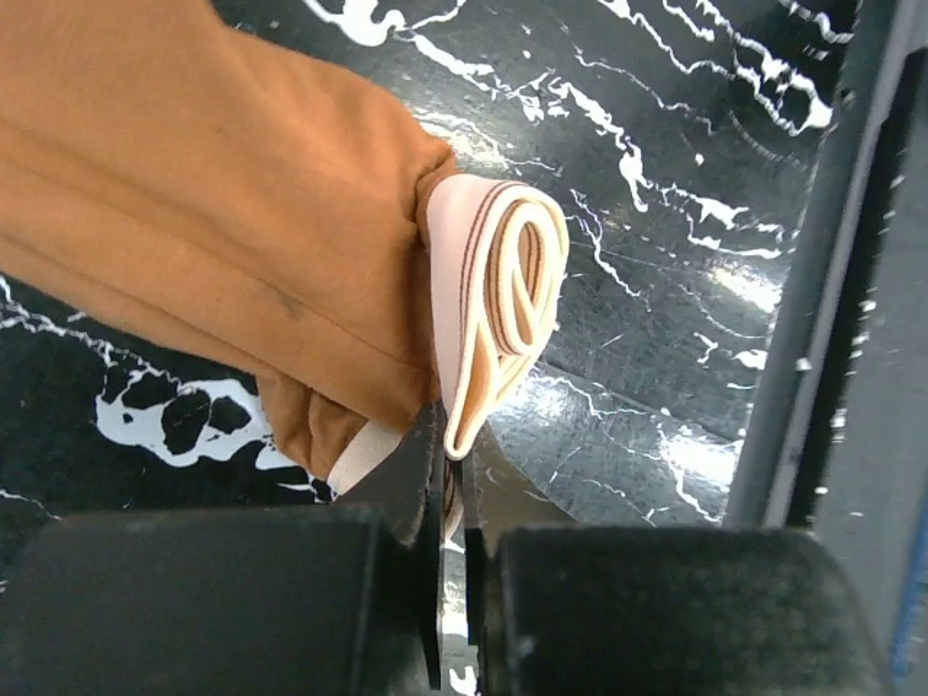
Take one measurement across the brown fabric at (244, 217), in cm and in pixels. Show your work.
True size ≈ 8.2 cm
Endpoints: (162, 344), (341, 68)
Apparent size = √((341 - 162)² + (344 - 68)²) = 329 px
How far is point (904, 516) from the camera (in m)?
0.23
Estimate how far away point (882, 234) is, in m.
0.24
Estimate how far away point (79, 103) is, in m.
0.11
